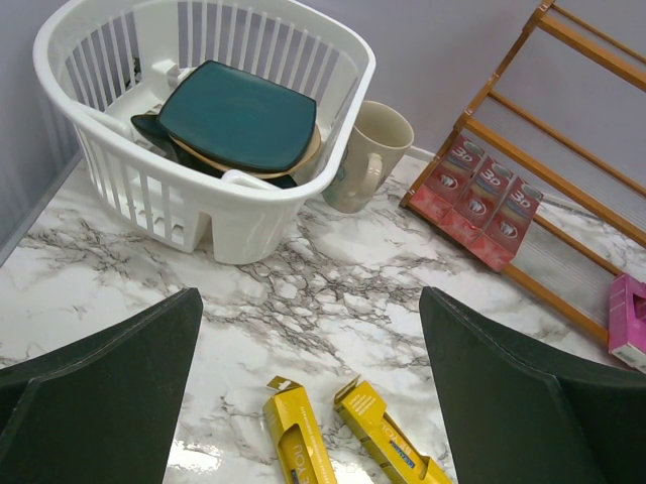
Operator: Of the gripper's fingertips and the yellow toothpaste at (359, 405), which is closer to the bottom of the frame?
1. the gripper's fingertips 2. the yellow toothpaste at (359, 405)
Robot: 2
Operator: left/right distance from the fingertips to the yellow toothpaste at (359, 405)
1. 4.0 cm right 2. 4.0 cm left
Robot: 1
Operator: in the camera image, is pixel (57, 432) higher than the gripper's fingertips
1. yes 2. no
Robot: 2
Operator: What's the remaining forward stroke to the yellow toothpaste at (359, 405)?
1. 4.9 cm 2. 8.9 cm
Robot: 1
